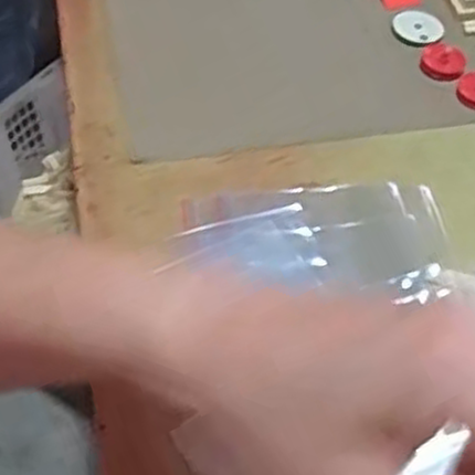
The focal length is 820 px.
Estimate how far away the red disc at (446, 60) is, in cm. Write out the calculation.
Opposite edges: (419, 62), (466, 62)
Physical size ≈ 3.1 cm
Apparent size = 466 - 419 = 47 px
Depth = focal length · physical size / apparent size = 820 · 3.1 / 47 = 54.1 cm
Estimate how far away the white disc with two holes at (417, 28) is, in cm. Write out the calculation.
Opposite edges: (391, 27), (444, 27)
Physical size ≈ 3.7 cm
Apparent size = 444 - 391 = 53 px
Depth = focal length · physical size / apparent size = 820 · 3.7 / 53 = 57.2 cm
